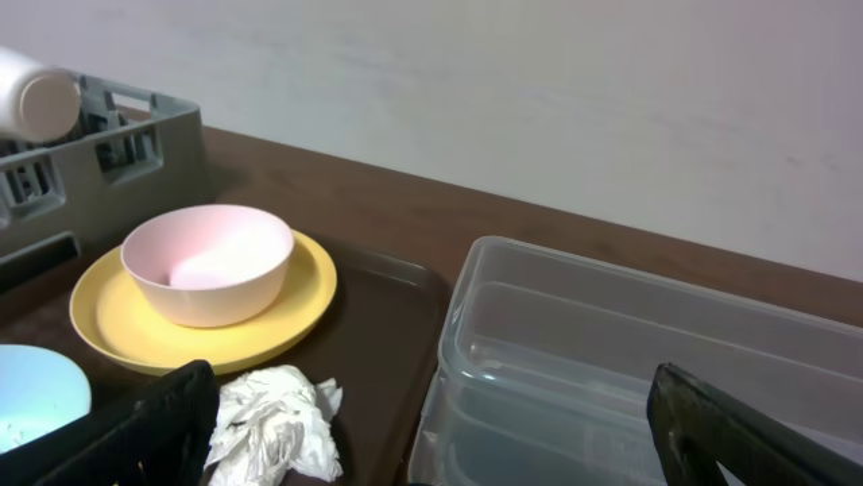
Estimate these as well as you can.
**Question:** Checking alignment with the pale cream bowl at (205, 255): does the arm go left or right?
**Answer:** Left.

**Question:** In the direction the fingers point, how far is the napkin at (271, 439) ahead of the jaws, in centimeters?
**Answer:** ~9.1 cm.

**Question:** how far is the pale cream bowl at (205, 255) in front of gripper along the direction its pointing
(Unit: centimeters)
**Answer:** ~25.3 cm.

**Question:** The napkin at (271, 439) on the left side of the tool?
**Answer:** Yes.

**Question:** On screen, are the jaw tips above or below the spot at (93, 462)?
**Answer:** Above.

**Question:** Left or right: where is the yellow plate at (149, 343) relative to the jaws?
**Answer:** Left.

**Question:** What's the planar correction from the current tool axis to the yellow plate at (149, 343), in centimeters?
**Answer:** Left 19.0 cm / down 11.4 cm.

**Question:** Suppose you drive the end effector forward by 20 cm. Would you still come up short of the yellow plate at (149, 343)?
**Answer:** No.

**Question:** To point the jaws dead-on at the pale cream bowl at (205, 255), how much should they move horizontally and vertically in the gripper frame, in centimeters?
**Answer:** Left 18.7 cm / down 9.1 cm.

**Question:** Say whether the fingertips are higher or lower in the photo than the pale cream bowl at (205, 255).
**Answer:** Lower.

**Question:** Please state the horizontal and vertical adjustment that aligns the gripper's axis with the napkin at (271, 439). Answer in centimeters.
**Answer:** Left 8.2 cm / down 11.6 cm.

